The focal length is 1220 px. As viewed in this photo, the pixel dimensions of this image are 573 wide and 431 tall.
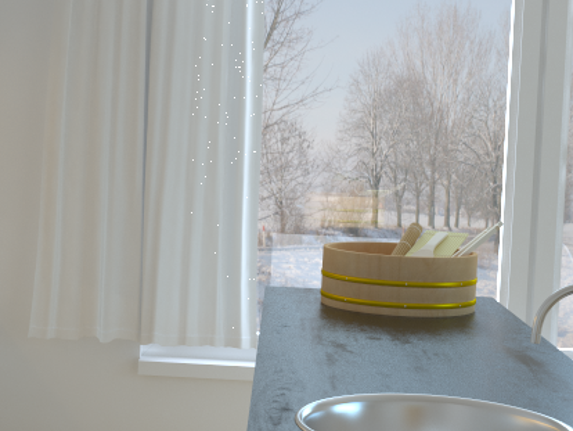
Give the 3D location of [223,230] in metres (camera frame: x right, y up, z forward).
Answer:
(-0.22, -0.05, 4.24)

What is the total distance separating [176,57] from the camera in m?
4.15

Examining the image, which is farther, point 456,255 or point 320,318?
point 456,255

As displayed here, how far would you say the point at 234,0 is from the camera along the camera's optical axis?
422 centimetres

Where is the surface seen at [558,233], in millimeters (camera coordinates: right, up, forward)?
(957, -62, 4376)

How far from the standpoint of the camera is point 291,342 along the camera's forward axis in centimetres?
240

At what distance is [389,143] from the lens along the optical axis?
437 cm

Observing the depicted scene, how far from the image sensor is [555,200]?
4348 millimetres

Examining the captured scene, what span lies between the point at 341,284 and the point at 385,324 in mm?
242

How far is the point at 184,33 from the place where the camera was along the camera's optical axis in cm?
416

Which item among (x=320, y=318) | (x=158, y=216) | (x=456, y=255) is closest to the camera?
(x=320, y=318)

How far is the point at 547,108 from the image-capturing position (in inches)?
170

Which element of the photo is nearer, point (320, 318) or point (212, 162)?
point (320, 318)

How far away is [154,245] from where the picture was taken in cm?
418

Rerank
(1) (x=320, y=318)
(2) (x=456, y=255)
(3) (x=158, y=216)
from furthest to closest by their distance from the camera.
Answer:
(3) (x=158, y=216)
(2) (x=456, y=255)
(1) (x=320, y=318)

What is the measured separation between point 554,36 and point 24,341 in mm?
2150

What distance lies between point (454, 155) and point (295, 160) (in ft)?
1.85

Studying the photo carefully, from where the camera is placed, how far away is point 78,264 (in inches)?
166

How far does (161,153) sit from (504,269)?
4.20 ft

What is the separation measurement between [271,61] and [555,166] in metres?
1.06

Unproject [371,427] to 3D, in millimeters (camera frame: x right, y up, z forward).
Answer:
(131, -328, 1925)

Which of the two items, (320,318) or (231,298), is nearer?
(320,318)

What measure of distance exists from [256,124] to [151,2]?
1.83ft
